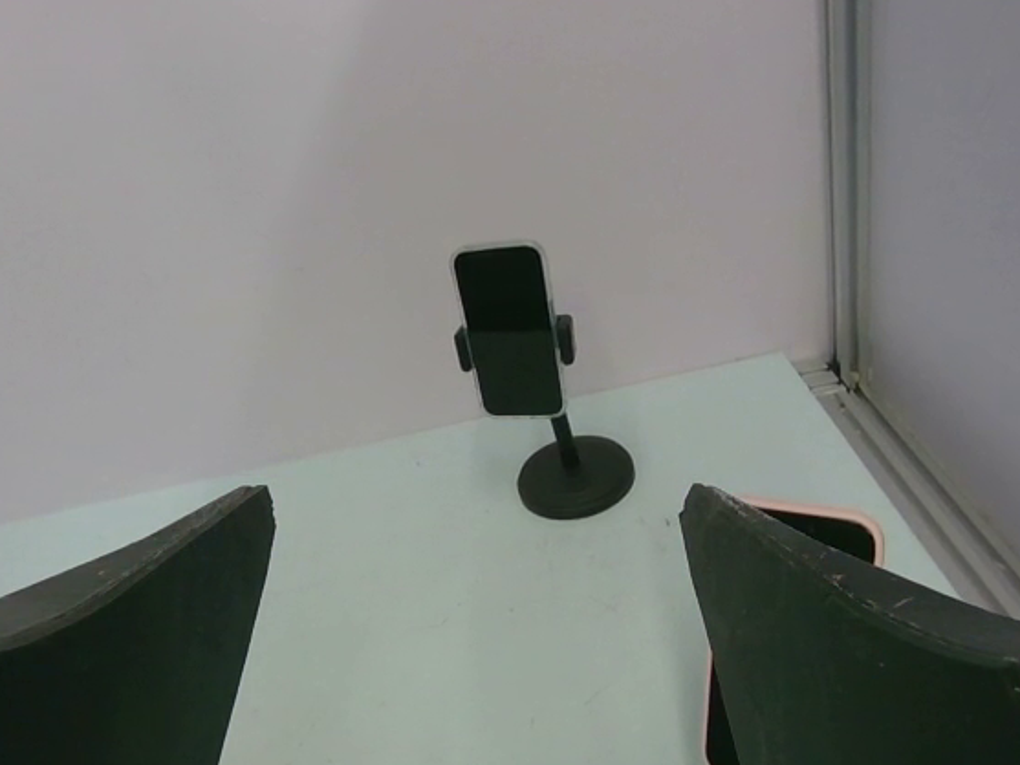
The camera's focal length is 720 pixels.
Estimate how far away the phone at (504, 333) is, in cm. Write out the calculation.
Actual span ≈ 6.9 cm
Endpoints: (469, 340), (553, 325)
Apparent span = √((553 − 469)² + (340 − 325)²) = 85 px
Distance from the camera = focal length × actual span ÷ apparent span = 720 × 6.9 ÷ 85 = 58.4 cm
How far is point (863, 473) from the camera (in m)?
0.59
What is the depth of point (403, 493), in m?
0.75
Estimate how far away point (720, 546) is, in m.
0.13
